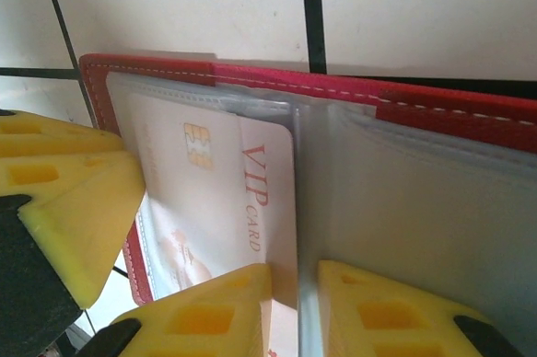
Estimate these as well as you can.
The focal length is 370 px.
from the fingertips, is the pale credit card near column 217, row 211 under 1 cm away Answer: No
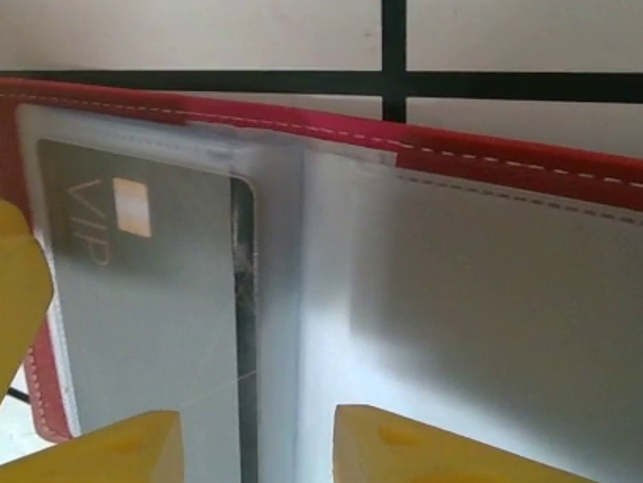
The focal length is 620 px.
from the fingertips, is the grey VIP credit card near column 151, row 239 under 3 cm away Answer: No
